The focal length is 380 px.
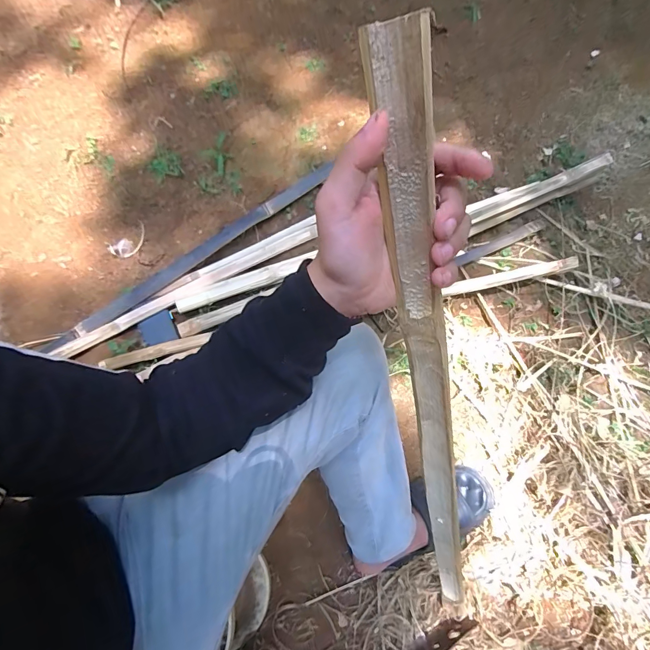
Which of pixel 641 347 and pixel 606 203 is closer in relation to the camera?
pixel 641 347

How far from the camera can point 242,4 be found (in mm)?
1312

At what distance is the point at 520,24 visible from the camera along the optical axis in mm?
1216

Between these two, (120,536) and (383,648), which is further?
(383,648)

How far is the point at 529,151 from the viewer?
98.8cm

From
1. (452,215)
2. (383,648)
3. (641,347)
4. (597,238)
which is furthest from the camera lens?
(597,238)

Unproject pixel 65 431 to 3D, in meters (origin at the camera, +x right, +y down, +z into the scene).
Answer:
(-0.163, 0.071, 0.256)

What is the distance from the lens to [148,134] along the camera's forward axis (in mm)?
1142

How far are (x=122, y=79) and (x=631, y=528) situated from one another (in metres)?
1.632

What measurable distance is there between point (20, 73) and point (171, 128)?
52.7cm

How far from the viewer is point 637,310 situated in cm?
78.9

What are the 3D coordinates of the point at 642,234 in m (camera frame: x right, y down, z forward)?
(0.765, -0.212, 0.881)

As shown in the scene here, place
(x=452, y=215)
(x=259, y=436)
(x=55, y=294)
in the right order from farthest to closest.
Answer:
(x=55, y=294) > (x=259, y=436) > (x=452, y=215)

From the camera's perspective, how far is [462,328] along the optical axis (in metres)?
0.805

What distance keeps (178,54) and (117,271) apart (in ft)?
2.250

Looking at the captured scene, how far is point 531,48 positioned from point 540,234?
664mm

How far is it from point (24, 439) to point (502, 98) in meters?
1.257

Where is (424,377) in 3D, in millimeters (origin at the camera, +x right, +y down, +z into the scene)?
(88, 48, 322)

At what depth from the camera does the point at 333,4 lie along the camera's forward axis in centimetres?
126.8

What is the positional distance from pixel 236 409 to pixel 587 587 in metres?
0.680

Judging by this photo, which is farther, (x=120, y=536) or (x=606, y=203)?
(x=606, y=203)

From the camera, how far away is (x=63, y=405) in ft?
0.875

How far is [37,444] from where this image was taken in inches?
9.45
